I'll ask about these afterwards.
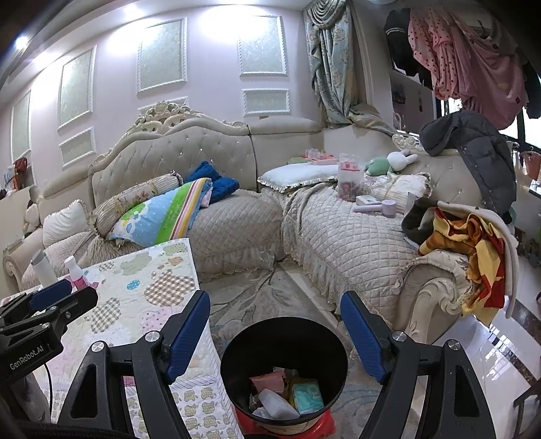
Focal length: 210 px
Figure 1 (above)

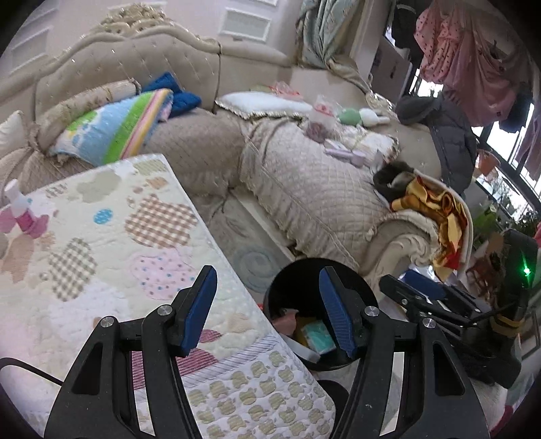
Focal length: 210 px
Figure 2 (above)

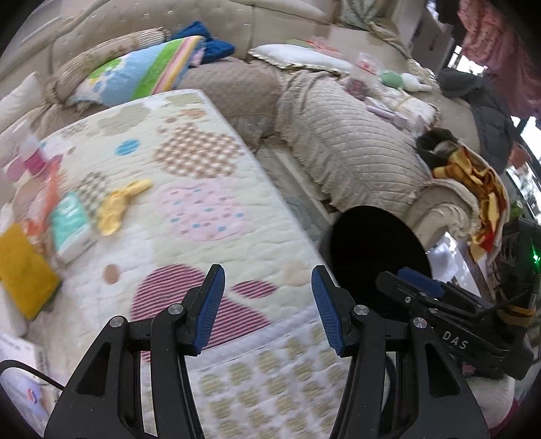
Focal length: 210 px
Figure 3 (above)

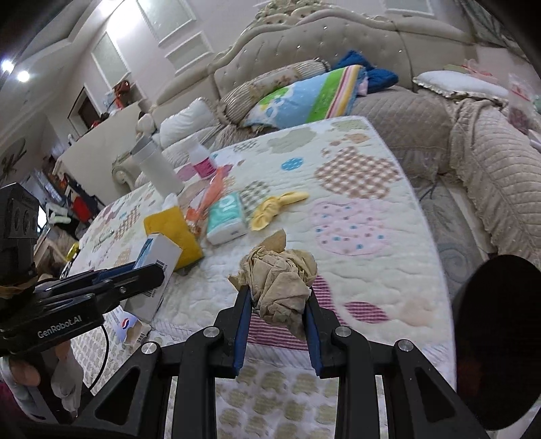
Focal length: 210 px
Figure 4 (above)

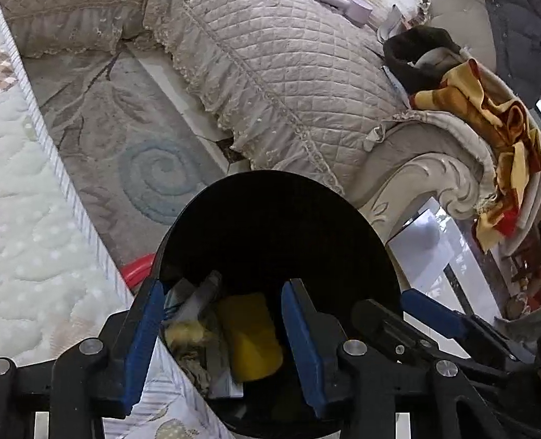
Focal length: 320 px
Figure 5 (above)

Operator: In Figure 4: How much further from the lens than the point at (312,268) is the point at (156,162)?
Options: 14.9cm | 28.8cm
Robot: 28.8cm
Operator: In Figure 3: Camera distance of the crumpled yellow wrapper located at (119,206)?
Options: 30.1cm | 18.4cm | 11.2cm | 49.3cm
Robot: 18.4cm
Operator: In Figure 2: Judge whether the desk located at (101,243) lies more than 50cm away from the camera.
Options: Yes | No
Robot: No
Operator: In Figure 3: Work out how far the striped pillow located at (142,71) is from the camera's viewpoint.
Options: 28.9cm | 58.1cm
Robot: 58.1cm
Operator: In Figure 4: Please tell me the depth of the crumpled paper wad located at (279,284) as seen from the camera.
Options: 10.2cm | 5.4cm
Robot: 10.2cm
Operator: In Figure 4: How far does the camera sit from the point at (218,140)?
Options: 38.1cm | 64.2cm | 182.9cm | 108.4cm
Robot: 108.4cm
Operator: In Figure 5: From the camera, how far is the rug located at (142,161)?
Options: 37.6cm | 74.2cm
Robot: 74.2cm
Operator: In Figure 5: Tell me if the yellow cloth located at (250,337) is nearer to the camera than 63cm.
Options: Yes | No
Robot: Yes
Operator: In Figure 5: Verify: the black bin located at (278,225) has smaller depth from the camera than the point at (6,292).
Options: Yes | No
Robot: No
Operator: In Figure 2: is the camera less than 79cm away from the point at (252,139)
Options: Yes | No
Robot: No
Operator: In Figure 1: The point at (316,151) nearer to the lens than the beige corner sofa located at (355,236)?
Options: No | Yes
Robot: No
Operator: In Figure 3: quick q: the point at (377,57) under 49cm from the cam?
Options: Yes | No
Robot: No
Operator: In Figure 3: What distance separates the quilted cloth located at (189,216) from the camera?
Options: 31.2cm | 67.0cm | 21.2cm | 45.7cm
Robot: 21.2cm
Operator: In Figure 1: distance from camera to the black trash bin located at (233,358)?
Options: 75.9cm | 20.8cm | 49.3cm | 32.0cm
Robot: 32.0cm
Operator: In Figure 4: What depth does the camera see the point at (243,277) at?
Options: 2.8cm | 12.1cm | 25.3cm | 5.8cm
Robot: 12.1cm
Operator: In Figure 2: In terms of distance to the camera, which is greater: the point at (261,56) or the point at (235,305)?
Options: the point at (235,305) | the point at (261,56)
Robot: the point at (261,56)
